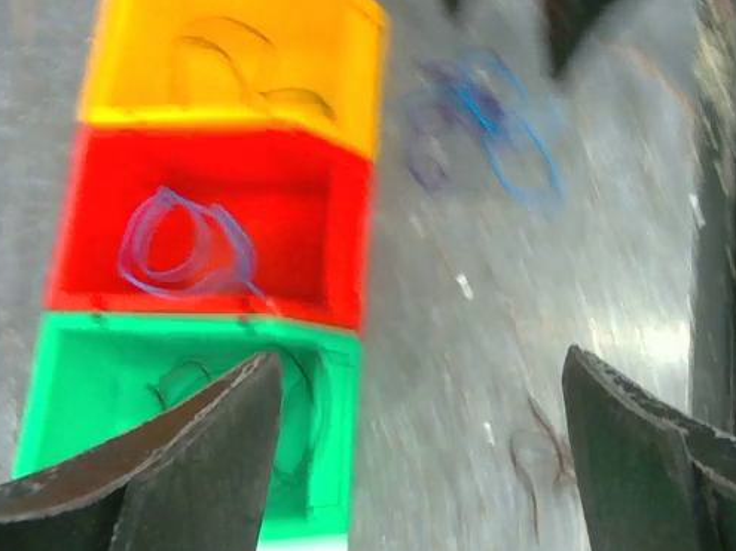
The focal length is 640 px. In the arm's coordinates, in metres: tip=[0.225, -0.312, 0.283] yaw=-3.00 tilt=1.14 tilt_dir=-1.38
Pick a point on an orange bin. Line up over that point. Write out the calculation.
Orange bin: at (238, 45)
Going straight down, the gripper lands at: (476, 424)
Gap right in the picture: about -0.175 m
Gap up in the picture: about 0.284 m
Picture right, in the arm's axes = (cos(yaw), sin(yaw)) = (cos(-3.00), sin(-3.00)) = (-0.990, -0.141)
Picture up, in the arm's axes = (-sin(yaw), cos(yaw)) = (0.141, -0.990)
Move = gap right * picture right + gap up * picture up = -0.175 * (-0.990, -0.141) + 0.284 * (0.141, -0.990) = (0.213, -0.256) m
Goal = tip + move = (0.225, -0.312) + (0.213, -0.256) = (0.438, -0.568) m
Distance to move = sqrt(0.213^2 + (-0.256)^2) = 0.333 m
Lined up to begin with (within 0.02 m)? 0.333 >= 0.02, so no
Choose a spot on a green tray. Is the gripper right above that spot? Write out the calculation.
Green tray: at (116, 360)
Going straight down, the gripper lands at: (476, 424)
Gap right in the picture: about -0.240 m
Gap up in the picture: about 0.043 m
Picture right, in the arm's axes = (cos(yaw), sin(yaw)) = (cos(-3.00), sin(-3.00)) = (-0.990, -0.141)
Picture up, in the arm's axes = (-sin(yaw), cos(yaw)) = (0.141, -0.990)
Move = gap right * picture right + gap up * picture up = -0.240 * (-0.990, -0.141) + 0.043 * (0.141, -0.990) = (0.244, -0.009) m
Goal = tip + move = (0.225, -0.312) + (0.244, -0.009) = (0.469, -0.321) m
Distance to move = sqrt(0.244^2 + (-0.009)^2) = 0.244 m
Lined up (within 0.02 m)? 0.244 >= 0.02, so no
